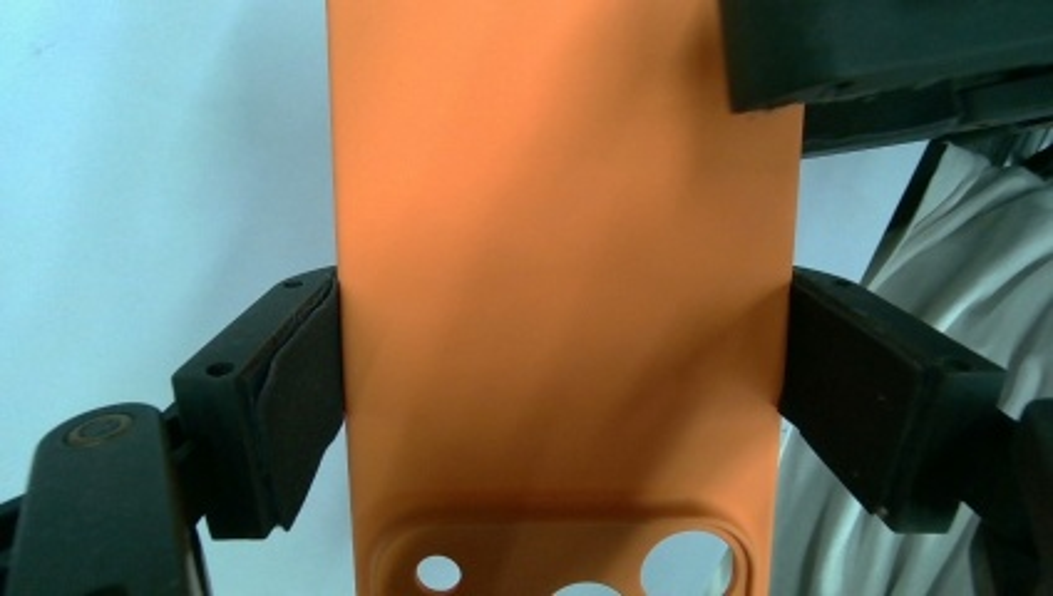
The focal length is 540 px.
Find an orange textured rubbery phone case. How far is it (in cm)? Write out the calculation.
Pixel: (564, 197)
Opposite edges: (343, 298), (786, 298)
Span in pixels = 786 − 343 = 443 px
Actual span ≈ 6.7 cm
Depth = focal length × actual span ÷ span in pixels = 540 × 6.7 ÷ 443 = 8.2 cm
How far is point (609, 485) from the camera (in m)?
0.085
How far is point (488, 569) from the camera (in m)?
0.087
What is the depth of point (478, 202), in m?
0.078
